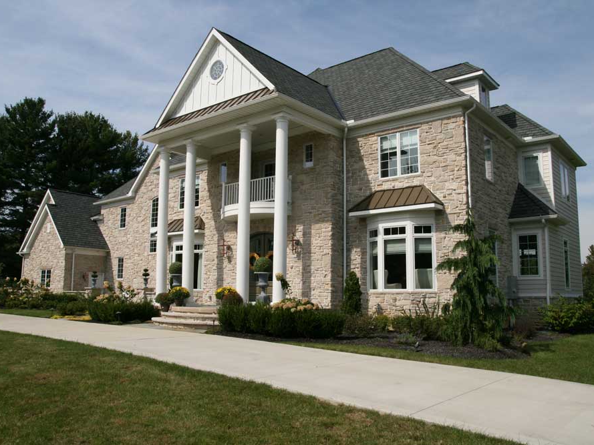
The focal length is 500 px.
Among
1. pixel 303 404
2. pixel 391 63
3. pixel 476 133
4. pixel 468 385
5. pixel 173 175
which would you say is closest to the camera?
pixel 303 404

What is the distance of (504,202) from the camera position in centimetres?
1788

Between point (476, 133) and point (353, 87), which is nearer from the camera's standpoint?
point (476, 133)

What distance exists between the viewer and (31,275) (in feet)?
103

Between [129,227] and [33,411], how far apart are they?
23845 millimetres

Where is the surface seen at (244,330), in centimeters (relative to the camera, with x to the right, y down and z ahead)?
(-139, 288, 1334)

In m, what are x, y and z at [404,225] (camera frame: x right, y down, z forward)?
(3.38, 0.08, 15.77)

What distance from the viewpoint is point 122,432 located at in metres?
5.18

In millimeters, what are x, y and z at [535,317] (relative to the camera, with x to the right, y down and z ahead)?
(7363, 2929, 15504)

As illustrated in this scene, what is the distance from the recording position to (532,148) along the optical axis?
19.6 metres

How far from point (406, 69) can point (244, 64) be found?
6090mm

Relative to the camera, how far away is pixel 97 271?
30.0 metres

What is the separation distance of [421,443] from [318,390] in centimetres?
214

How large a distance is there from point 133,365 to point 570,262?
18891 millimetres

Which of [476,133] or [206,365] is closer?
[206,365]

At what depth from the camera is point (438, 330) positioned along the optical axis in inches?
467

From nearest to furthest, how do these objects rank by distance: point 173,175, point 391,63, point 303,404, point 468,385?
point 303,404, point 468,385, point 391,63, point 173,175

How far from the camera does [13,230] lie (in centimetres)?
4600

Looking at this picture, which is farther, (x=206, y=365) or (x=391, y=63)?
(x=391, y=63)

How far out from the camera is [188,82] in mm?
19418

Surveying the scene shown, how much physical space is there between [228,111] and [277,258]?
5241 mm

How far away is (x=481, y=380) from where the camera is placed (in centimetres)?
757

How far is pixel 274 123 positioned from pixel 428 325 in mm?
8805
